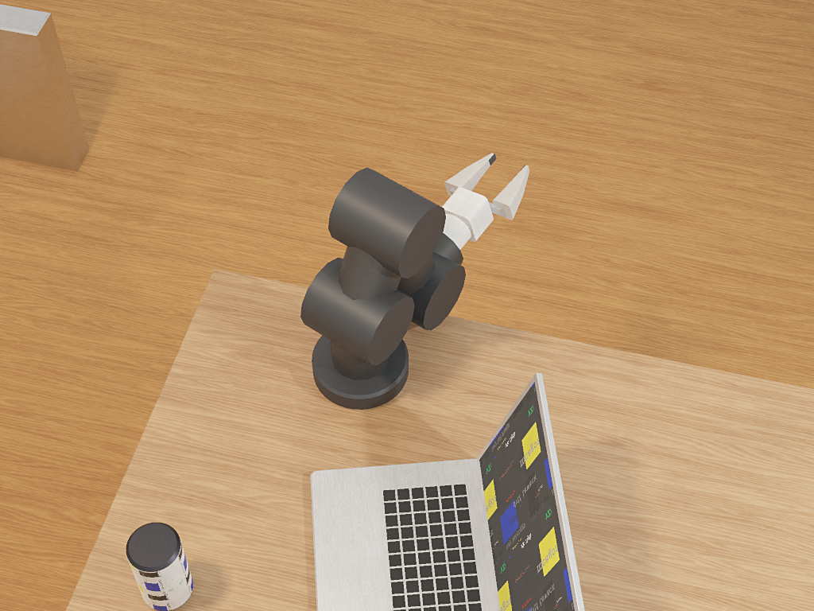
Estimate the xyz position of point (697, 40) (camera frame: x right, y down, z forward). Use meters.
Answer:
(0.712, -0.648, 3.190)

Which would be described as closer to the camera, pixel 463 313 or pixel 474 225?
pixel 474 225

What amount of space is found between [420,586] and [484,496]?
15.1 centimetres

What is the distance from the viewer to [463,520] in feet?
5.621

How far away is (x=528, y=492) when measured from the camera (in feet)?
5.225

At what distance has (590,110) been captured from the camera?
304.5 centimetres

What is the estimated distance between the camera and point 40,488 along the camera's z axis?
8.031 ft

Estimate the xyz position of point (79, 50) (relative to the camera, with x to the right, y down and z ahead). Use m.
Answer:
(-0.799, -0.621, 3.173)

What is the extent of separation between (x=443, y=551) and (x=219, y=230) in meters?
1.320

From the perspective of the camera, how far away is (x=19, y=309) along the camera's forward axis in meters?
2.699

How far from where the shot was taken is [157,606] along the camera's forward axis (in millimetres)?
1637

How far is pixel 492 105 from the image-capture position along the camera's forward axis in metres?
3.057

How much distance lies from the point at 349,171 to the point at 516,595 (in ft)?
4.979

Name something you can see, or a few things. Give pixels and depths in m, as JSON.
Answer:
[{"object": "can", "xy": [160, 566], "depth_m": 1.556}]

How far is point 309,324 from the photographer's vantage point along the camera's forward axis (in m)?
1.755

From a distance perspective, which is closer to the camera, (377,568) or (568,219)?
(377,568)

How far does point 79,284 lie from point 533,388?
141.4cm
